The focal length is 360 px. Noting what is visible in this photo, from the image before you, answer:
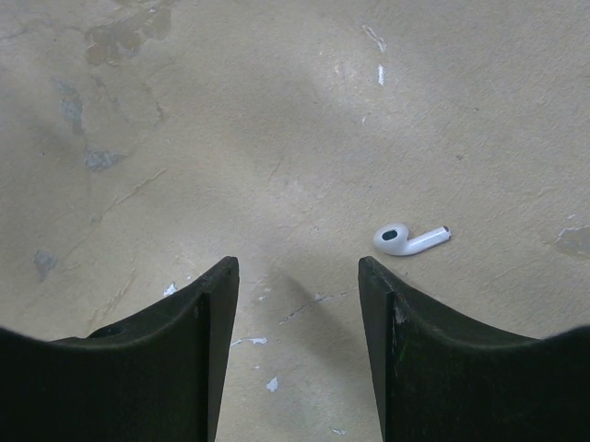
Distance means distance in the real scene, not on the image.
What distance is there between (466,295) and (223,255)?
116mm

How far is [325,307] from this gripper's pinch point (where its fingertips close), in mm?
33

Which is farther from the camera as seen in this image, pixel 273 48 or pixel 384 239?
pixel 273 48

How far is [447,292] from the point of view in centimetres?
15.8

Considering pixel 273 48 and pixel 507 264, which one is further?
pixel 273 48

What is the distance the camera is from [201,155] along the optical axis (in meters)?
0.190

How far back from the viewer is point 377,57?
0.172 m

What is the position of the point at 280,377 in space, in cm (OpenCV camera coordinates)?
(-1.0, 7.3, 17.3)

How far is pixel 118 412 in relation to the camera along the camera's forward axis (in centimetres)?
5.9

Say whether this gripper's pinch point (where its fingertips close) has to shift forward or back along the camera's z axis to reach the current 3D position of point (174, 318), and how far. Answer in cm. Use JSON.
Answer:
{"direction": "back", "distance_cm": 6.5}

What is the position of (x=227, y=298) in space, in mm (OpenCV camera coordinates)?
(-26, 26, 127)

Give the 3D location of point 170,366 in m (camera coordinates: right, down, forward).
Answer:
(-0.026, 0.028, 0.073)

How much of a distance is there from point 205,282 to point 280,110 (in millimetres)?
104

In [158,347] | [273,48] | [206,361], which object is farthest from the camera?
[273,48]

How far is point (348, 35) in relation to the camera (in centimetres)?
17.6

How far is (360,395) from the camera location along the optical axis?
164mm

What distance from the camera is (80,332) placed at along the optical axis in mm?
201

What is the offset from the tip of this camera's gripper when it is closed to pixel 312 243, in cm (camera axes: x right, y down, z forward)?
(0.7, -0.7, 2.4)

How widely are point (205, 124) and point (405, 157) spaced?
0.104m

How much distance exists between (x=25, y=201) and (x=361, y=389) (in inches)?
8.65

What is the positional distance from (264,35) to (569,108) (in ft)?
0.479

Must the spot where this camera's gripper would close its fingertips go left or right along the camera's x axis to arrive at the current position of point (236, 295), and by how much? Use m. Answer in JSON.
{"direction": "left", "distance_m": 0.025}

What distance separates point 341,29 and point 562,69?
0.328ft

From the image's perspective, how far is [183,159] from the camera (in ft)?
0.631

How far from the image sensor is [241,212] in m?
0.183

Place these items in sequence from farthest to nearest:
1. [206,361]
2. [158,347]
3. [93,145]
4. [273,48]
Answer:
1. [93,145]
2. [273,48]
3. [206,361]
4. [158,347]
